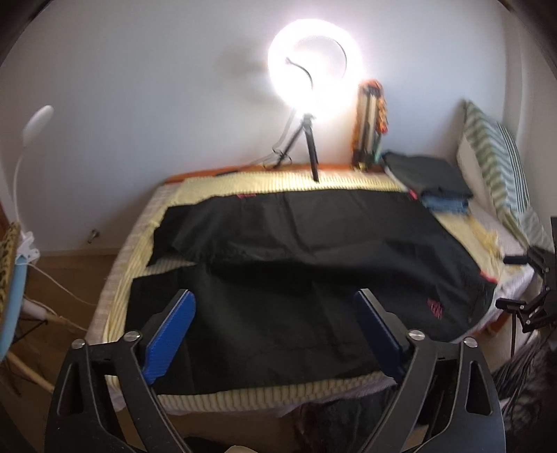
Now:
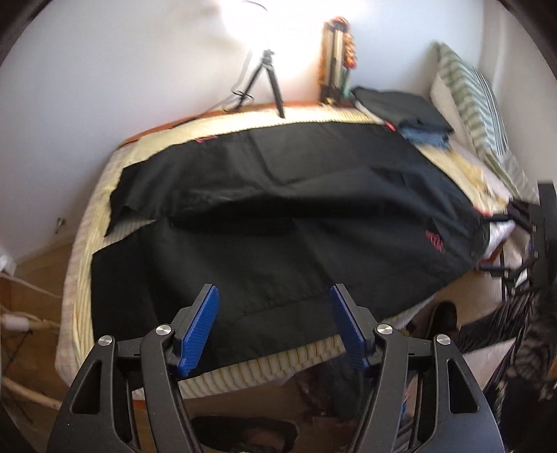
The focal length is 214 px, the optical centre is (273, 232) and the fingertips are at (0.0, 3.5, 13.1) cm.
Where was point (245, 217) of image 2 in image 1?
[272, 276]
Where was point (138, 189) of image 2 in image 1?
[183, 233]
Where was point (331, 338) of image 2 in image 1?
[326, 381]
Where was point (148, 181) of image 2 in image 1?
[193, 227]
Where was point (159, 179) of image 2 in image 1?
[202, 227]
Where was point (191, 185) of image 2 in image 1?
[230, 238]
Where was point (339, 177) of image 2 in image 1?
[356, 249]
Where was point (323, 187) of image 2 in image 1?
[341, 257]
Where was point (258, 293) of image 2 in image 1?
[273, 338]
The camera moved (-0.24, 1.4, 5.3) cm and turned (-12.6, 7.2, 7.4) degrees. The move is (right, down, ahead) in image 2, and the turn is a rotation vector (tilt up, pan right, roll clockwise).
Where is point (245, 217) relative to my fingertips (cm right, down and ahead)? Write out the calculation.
Match in image 1: (272, 276)
Lens distortion: small
Without the rotation = (272, 276) rotated by (12.6, -7.2, -7.4) degrees = (248, 230)
Disparity in y = 230 - 217 = 13 px
Pixels from centre = 230 - 232 = -2 px
Depth = (focal length * move down - pixels from centre * move ahead) / disparity = (214 * 1.4 - (-2) * 5.3) / 13 = (299.6 - (-10.6)) / 13 = 310.2 / 13 = 23.9 cm
Right of the camera = (x - centre x) * depth / focal length = (245 - 273) * 23.9 / 214 = -3.1 cm
Down from the camera = (y - centre y) * depth / focal length = (217 - 232) * 23.9 / 214 = -1.7 cm
Offset = (right, down, depth) - fingertips = (-3.1, -1.7, 23.9) - (0.0, 3.5, 13.1) = (-3.1, -5.2, 10.8) cm
Between the fingers? no
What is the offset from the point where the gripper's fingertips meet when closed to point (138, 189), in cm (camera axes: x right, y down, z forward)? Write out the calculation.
Match in image 1: (183, 233)
Lens distortion: too large to triangulate
Estimated depth: about 26.2 cm
Right of the camera: about -19.6 cm
Down from the camera: about -6.2 cm
Offset = (right, down, depth) - fingertips = (-19.6, -6.2, 26.2) - (0.0, 3.5, 13.1) = (-19.6, -9.7, 13.1) cm
Between the fingers? no
